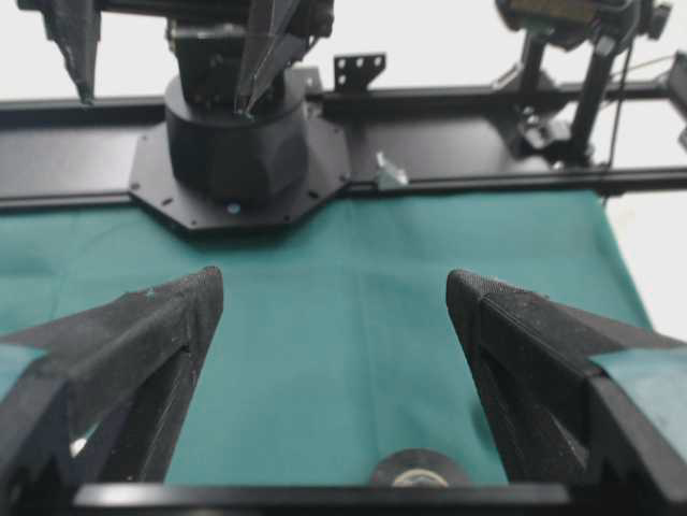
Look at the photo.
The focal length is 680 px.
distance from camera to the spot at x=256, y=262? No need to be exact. 583mm, roughly.
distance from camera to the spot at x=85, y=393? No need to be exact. 91mm, roughly.
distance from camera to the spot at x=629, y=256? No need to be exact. 610mm, roughly.
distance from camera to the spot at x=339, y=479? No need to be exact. 440mm, roughly.
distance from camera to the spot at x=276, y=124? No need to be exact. 584mm, roughly.
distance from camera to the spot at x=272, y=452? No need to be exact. 453mm, roughly.
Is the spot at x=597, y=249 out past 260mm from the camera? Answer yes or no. yes
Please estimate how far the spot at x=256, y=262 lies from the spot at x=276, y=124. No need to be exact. I'd say 120mm.
